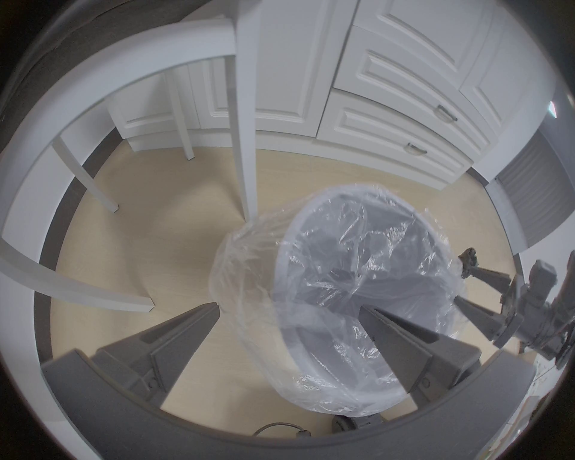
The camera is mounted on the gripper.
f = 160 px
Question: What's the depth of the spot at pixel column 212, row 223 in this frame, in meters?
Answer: about 0.386 m

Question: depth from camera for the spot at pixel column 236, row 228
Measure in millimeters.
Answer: about 389 mm

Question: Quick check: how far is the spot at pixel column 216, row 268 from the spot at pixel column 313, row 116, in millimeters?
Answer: about 509 mm

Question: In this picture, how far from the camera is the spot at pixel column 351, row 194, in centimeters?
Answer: about 15.8 cm

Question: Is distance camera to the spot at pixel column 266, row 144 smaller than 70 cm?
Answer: yes

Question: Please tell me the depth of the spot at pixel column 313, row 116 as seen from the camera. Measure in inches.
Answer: about 16.3 in

